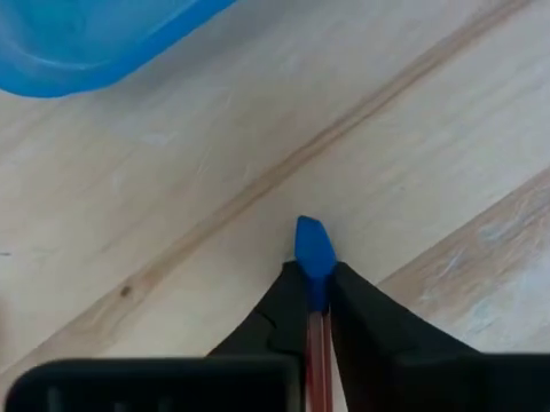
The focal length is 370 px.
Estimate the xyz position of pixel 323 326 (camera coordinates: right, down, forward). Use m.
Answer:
(0.013, 0.031, 0.096)

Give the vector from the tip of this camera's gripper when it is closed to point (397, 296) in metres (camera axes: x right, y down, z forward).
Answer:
(0.022, 0.004, -0.010)

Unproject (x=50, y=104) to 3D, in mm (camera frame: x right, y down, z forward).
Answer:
(-52, -24, 86)

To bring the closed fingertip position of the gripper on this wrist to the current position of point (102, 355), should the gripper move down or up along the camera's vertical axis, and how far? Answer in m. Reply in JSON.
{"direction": "down", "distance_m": 0.022}

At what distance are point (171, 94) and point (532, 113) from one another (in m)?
0.09

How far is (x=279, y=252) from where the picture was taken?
0.315 feet

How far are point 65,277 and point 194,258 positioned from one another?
1.36 inches

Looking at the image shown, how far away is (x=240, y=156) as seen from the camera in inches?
3.53

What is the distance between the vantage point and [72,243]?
95mm

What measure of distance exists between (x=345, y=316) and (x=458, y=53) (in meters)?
0.07

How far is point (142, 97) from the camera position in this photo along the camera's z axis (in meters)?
0.09

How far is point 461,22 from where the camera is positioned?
0.272 feet

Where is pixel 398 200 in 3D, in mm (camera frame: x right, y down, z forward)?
(31, -1, 93)

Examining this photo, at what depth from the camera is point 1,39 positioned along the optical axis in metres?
0.08

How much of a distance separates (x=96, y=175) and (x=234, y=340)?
0.180 ft

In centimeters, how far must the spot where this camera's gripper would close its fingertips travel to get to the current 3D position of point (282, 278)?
1.9

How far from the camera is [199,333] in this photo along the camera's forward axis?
3.99 inches

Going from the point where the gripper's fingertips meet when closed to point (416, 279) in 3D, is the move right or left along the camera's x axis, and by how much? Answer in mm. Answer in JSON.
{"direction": "right", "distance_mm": 27}

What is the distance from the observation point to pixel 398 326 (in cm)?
6.7

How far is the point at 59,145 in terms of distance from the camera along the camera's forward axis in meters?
0.09

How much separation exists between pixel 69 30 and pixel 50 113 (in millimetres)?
19

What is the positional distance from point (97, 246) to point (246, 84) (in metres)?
0.06
